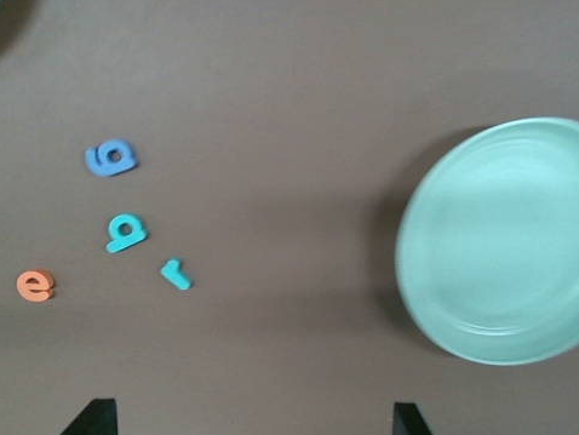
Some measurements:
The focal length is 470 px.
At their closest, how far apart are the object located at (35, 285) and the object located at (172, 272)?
roughly 8.7 cm
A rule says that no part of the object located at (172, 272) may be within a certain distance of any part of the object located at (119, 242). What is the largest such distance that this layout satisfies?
roughly 2.5 cm
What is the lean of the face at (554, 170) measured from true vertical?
roughly 80°
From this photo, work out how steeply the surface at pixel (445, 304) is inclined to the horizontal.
roughly 13°
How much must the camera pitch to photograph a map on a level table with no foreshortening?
roughly 12°
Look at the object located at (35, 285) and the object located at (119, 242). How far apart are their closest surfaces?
roughly 5.3 cm
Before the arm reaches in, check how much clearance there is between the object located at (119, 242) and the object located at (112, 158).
roughly 3.0 cm
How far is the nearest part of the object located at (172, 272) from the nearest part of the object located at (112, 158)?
roughly 7.5 cm
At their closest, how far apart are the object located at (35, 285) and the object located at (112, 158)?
roughly 8.9 cm
